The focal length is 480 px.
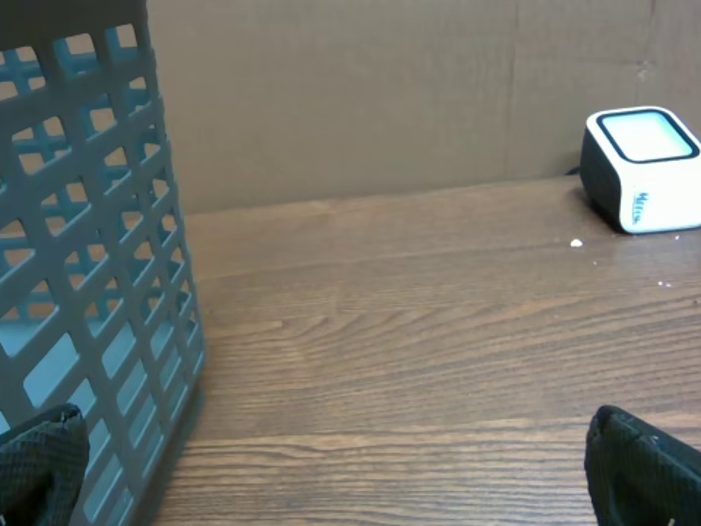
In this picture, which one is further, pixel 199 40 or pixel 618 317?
pixel 199 40

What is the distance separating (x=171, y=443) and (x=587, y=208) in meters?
0.472

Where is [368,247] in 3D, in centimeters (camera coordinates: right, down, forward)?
(1.9, -1.6, 50.2)

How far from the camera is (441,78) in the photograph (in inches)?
21.92

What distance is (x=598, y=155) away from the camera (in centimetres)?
48.9

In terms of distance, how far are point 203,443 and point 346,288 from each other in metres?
0.190

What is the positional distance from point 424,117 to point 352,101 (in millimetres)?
89

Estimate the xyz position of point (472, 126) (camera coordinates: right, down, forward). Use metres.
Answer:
(0.148, -0.166, 0.583)

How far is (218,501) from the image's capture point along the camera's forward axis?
26.7cm

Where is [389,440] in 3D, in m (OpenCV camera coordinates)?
(0.024, 0.109, 0.293)

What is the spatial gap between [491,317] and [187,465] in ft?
0.813

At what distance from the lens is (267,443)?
299mm

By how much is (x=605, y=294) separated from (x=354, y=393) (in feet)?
0.743

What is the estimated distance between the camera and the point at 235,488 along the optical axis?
274 millimetres

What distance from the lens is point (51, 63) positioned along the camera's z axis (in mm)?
162

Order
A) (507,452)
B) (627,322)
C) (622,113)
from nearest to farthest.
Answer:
(507,452), (627,322), (622,113)

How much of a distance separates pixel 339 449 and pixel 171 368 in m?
0.112

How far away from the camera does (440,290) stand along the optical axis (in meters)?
0.423

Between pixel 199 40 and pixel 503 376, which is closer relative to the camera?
pixel 503 376

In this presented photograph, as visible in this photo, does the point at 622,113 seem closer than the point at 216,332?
No

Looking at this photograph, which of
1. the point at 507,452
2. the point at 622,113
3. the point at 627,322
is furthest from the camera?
the point at 622,113

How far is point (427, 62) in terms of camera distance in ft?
1.802

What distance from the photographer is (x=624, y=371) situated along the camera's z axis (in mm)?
321
